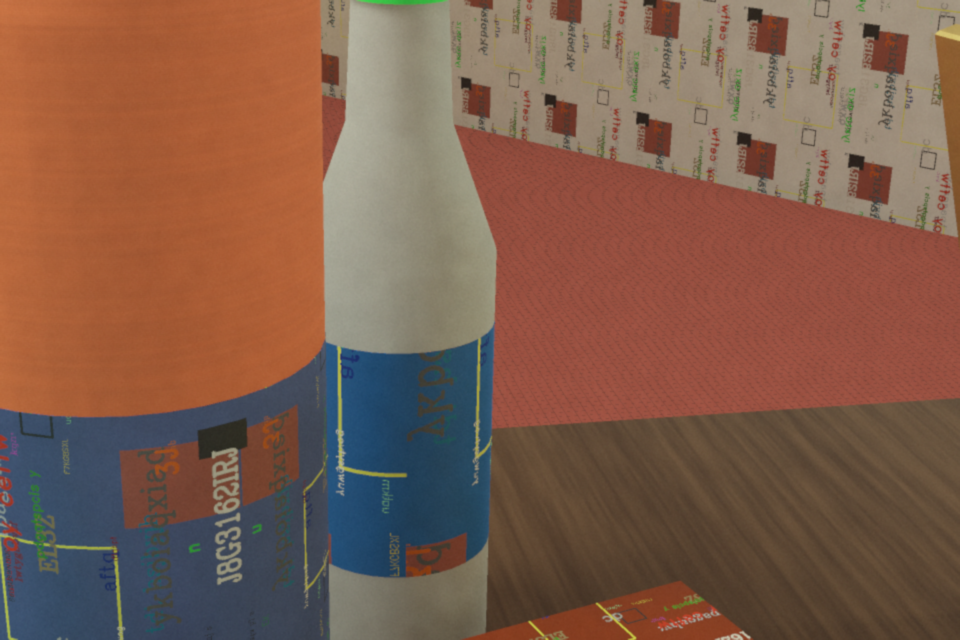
Of the spot at pixel (169,493) and the spot at pixel (492,555), the more distant from the viewpoint is the spot at pixel (492,555).
Out of the spot at pixel (696,15) and the spot at pixel (873,499), closest to the camera is the spot at pixel (873,499).
The camera sees the spot at pixel (333,589) at a depth of 19 in.
Looking at the spot at pixel (240,361) and the spot at pixel (435,561), the one further back is the spot at pixel (435,561).
Straight-line distance, the spot at pixel (435,561) to the spot at pixel (169,493): 7 in.
The spot at pixel (240,361) lies at a distance from the spot at pixel (696,15) of about 128 in.
From the spot at pixel (333,589) to the spot at pixel (873,499) it is 10 in.
